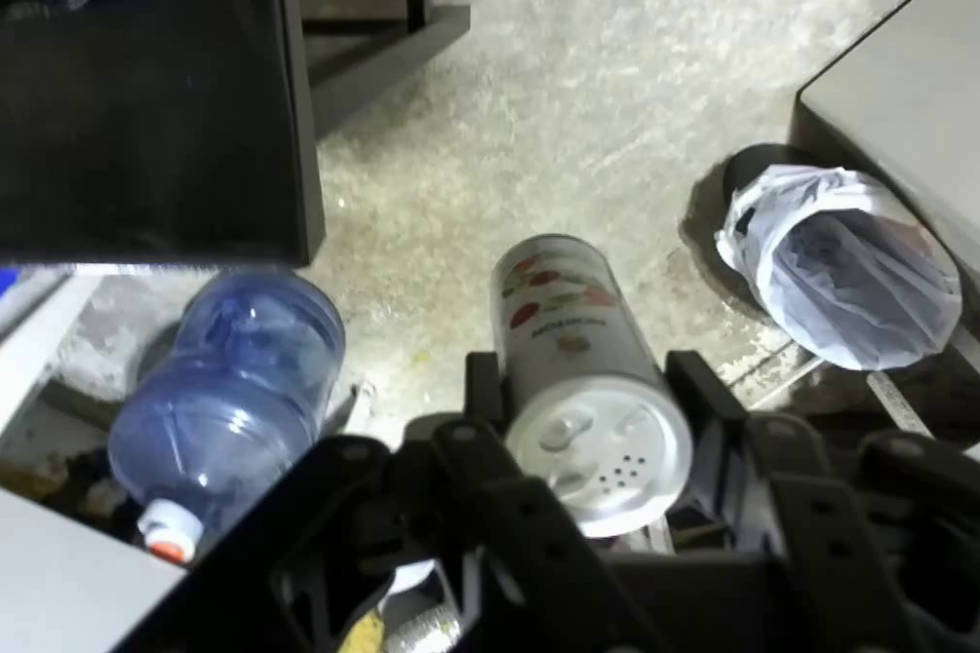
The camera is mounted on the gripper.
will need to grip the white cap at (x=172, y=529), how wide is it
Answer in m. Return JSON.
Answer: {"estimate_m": 0.078}
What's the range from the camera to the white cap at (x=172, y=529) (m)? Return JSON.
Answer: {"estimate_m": 0.890}
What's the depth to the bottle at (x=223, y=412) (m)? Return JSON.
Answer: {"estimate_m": 0.984}
